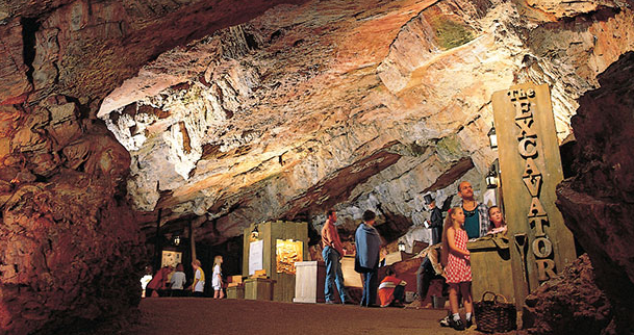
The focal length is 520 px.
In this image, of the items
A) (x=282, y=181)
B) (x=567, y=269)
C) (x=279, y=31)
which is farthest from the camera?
(x=282, y=181)

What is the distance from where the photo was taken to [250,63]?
9095mm

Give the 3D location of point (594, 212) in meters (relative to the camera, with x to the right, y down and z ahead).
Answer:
(1.87, 0.31, 3.49)

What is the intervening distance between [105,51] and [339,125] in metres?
7.91

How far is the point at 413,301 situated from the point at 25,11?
971cm

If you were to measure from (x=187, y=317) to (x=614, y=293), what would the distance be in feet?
17.3

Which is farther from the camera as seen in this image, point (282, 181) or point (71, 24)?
point (282, 181)

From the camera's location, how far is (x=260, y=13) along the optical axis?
23.4 feet

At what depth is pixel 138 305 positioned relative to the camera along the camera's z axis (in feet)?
24.2

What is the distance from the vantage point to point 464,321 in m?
6.25

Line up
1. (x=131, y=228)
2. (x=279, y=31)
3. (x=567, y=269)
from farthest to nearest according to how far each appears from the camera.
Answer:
(x=279, y=31)
(x=131, y=228)
(x=567, y=269)

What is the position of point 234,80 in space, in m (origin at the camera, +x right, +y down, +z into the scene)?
(-1.52, -1.61, 9.69)

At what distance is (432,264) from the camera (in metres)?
9.34

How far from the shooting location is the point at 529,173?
754 centimetres

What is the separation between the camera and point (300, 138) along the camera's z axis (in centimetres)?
1388

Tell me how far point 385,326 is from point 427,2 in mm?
4826

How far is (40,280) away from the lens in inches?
222

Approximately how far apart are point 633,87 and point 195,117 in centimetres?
917

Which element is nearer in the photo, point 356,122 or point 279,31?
point 279,31

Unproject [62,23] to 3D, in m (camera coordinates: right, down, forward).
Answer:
(-2.98, -1.69, 6.20)

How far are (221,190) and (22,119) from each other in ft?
35.4

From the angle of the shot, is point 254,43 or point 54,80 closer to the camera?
point 54,80

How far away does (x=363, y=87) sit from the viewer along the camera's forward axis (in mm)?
11222
